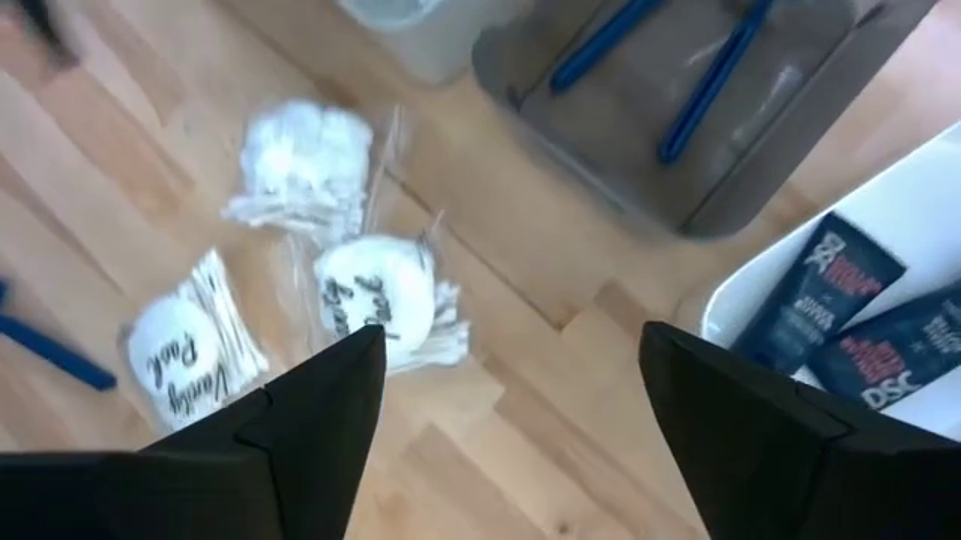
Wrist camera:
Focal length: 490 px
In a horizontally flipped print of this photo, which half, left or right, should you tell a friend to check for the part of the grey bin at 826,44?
left

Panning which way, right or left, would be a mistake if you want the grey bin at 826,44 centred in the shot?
left

